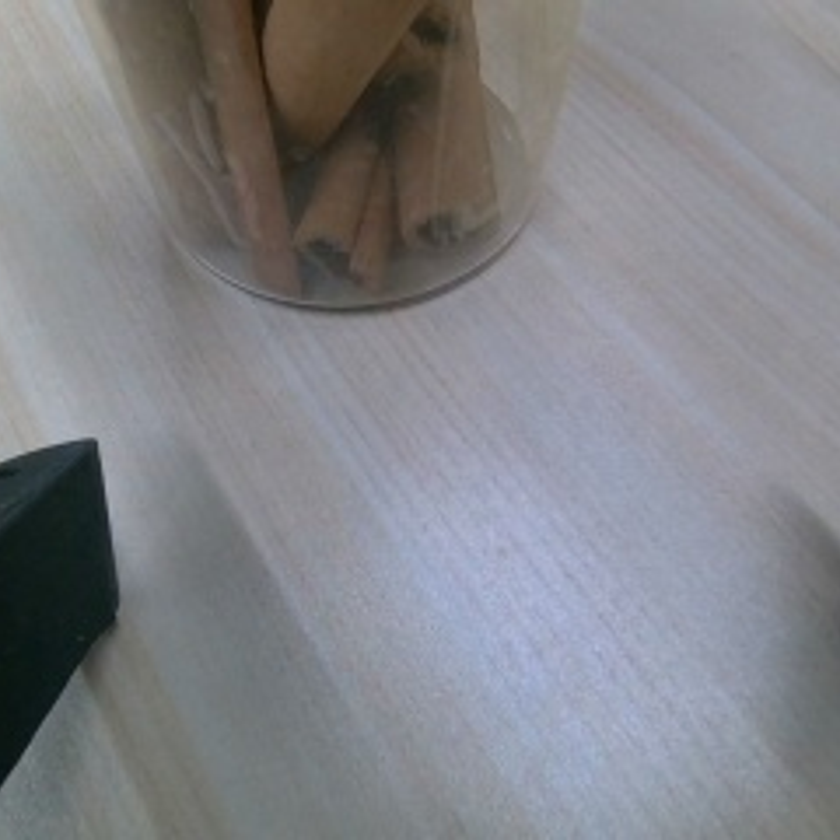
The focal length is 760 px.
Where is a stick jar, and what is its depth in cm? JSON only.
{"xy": [344, 120], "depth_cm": 9.4}
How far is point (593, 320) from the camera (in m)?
0.116
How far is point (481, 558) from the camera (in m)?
0.099
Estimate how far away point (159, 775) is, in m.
0.087
